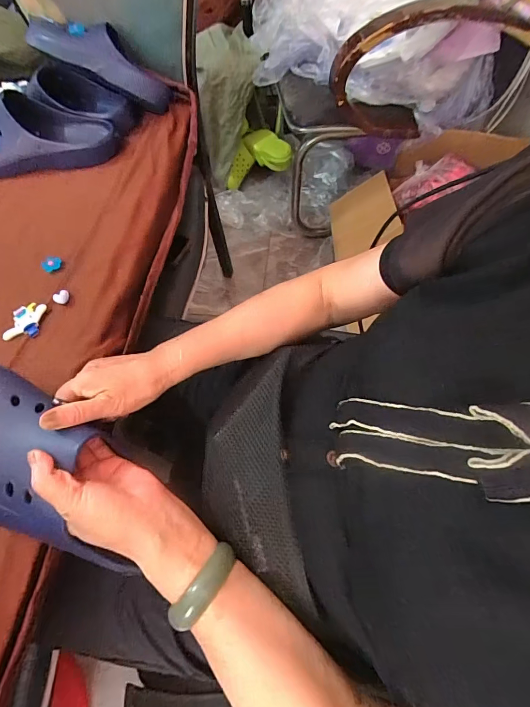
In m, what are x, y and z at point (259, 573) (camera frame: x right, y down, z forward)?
(-0.007, 0.178, 0.318)

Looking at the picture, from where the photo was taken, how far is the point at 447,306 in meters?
0.240

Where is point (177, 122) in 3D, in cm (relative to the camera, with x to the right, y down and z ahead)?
(-16.4, -43.3, 62.4)

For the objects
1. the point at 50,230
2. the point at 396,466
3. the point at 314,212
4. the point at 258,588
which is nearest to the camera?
the point at 396,466

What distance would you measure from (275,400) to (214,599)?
159mm

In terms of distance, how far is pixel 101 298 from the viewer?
450 millimetres

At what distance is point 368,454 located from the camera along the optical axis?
0.244 meters

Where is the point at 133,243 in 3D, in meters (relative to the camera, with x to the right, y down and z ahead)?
(-0.193, -0.162, 0.502)

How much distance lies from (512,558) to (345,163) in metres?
1.501

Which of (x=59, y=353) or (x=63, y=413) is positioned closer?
(x=63, y=413)

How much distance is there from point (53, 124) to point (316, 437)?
65.6 centimetres

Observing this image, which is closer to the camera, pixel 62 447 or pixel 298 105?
pixel 62 447

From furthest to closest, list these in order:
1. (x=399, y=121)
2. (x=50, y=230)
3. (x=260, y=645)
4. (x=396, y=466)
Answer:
1. (x=399, y=121)
2. (x=50, y=230)
3. (x=260, y=645)
4. (x=396, y=466)

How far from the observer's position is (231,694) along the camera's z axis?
277mm

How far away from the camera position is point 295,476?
12.27 inches

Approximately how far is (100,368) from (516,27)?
3.473 ft

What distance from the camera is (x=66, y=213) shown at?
0.509 m

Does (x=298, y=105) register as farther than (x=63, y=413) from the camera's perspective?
Yes

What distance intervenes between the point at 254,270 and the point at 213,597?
40.90 inches

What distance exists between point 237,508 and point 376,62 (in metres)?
0.984

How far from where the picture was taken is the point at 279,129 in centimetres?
139.1

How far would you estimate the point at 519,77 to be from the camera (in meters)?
0.857

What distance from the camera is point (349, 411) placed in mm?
269
